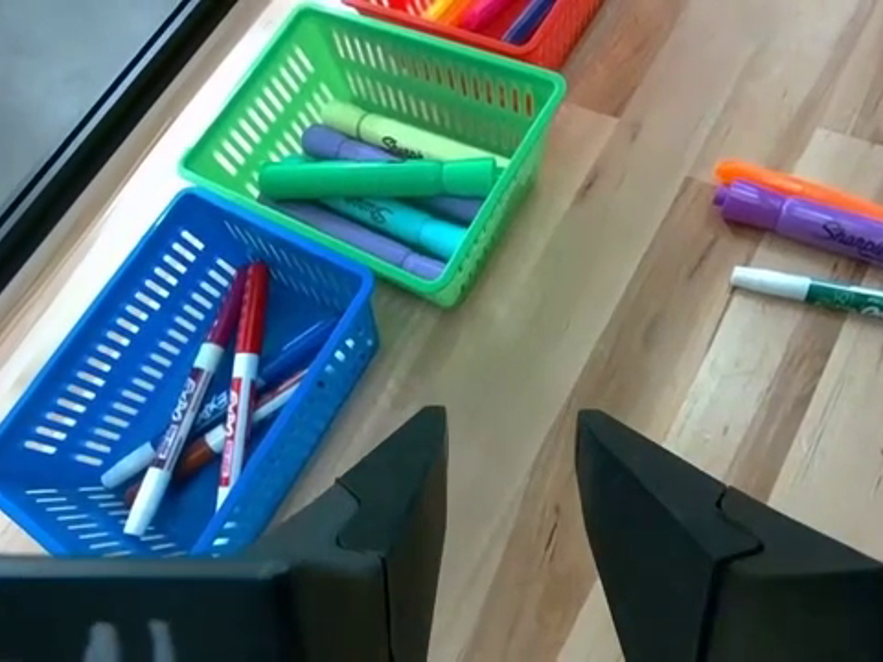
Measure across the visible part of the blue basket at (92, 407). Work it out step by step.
Real span ≈ 11.4 cm
Edge pixels: (83, 318), (296, 476)
Span in pixels = √((296 - 83)² + (476 - 318)²) = 265 px
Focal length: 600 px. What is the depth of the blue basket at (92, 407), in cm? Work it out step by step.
Depth = focal length × real span / span in pixels = 600 × 11.4 / 265 = 25.8 cm
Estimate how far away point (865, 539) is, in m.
0.22
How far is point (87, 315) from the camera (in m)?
0.25
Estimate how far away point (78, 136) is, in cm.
35.8
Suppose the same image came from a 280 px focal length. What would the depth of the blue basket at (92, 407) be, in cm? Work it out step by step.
Depth = focal length × real span / span in pixels = 280 × 11.4 / 265 = 12.0 cm
